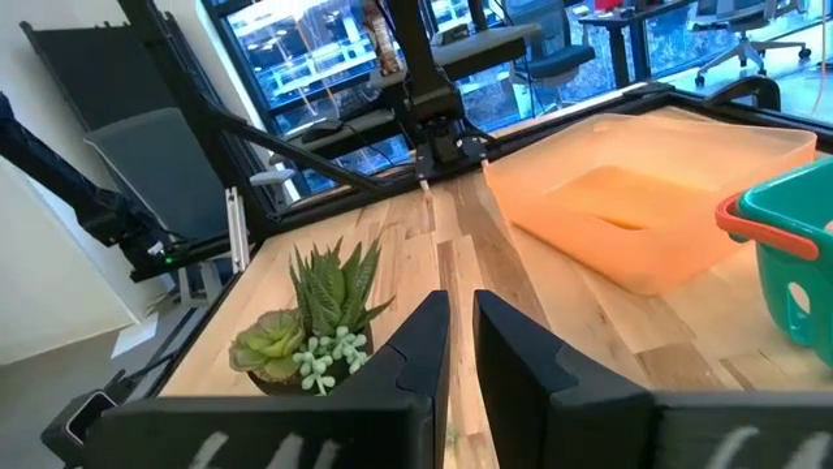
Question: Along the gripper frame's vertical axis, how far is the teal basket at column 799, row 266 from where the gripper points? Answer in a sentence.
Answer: Shift 30 mm down.

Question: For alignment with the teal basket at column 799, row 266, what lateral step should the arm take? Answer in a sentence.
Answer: It comes to 172 mm right.

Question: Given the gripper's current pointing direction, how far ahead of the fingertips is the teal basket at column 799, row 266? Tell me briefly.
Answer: 89 mm more.

